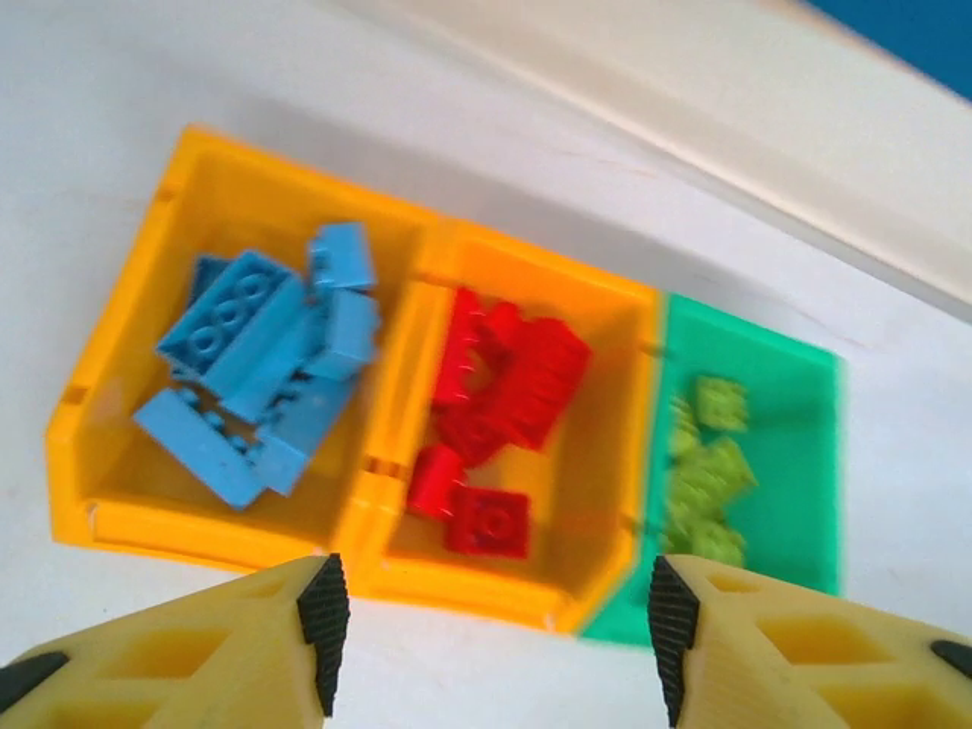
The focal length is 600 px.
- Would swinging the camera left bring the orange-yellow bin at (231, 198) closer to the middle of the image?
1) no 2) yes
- 2
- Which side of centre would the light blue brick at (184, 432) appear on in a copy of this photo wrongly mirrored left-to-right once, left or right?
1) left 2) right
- 2
